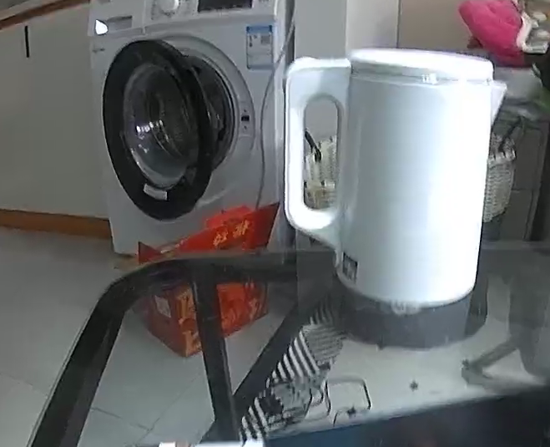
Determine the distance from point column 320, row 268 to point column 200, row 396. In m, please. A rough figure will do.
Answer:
0.21 metres
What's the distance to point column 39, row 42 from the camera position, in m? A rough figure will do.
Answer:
1.59 metres
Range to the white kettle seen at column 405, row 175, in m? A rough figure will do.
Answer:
0.43 metres
